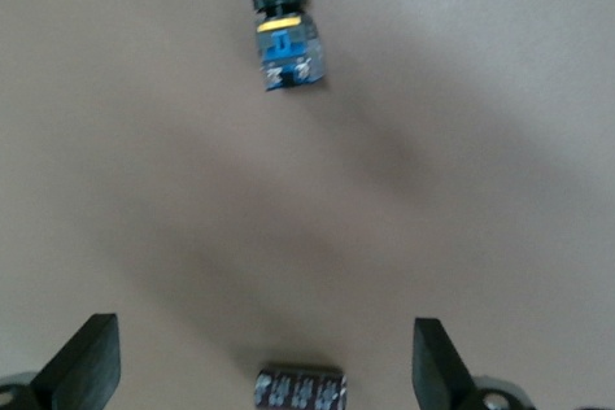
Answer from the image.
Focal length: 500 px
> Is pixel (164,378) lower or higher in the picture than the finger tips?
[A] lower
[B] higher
A
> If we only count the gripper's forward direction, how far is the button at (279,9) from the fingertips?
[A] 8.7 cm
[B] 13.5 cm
B
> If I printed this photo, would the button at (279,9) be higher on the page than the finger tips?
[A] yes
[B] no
A
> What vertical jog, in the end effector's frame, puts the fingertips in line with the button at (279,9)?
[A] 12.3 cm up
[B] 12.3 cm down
A
